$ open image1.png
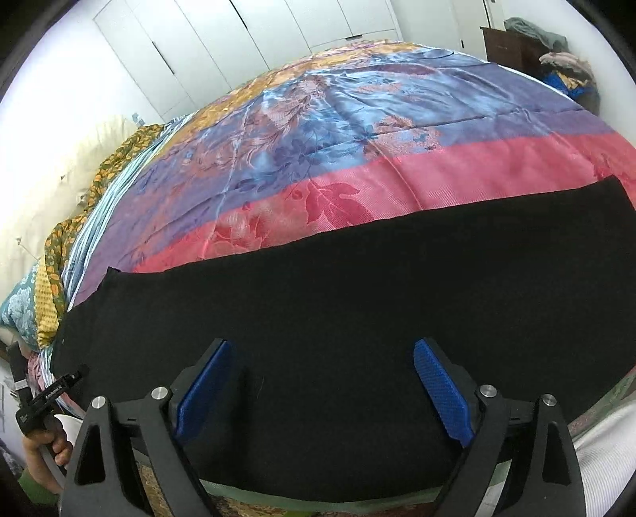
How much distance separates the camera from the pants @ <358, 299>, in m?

0.136 m

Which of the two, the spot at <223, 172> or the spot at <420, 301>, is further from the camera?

The spot at <223, 172>

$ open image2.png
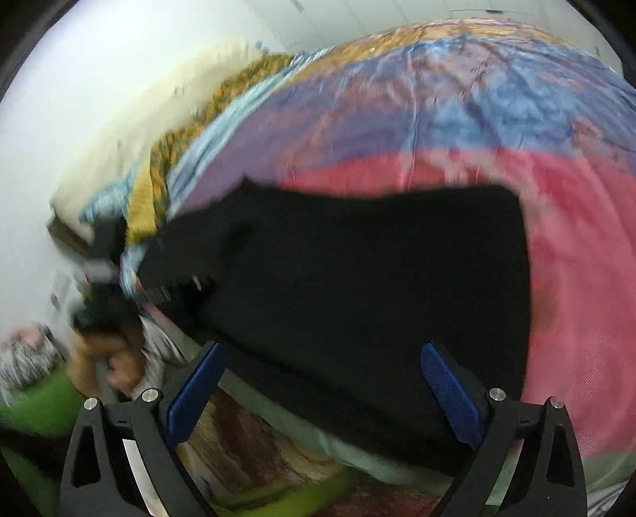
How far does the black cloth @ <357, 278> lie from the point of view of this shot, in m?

0.164 m

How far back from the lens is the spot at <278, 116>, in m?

0.560 m

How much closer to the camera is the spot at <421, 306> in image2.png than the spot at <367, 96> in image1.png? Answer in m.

0.192 m

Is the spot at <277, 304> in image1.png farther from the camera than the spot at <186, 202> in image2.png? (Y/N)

N

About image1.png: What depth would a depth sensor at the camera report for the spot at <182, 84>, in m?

1.468 m

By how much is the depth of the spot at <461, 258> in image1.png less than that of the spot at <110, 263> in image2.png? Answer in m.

0.048 m

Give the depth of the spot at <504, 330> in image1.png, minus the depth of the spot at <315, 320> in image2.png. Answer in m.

-0.070 m

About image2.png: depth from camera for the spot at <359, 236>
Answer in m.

0.183 m

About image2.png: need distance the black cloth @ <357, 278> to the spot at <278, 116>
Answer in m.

0.603 m

